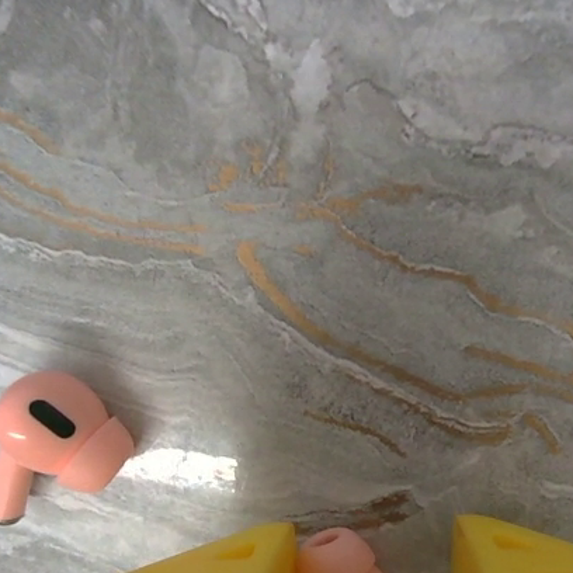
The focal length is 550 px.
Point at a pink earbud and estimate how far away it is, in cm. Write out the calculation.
Position in the image: (52, 427)
Edges: (21, 377), (62, 484)
Span in the image = √((62 − 21)² + (484 − 377)²) = 115 px
Physical span ≈ 1.8 cm
Distance = focal length × physical span / span in the image = 550 × 1.8 / 115 = 8.6 cm
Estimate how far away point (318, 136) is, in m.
0.083
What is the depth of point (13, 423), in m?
0.083
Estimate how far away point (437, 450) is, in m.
0.092
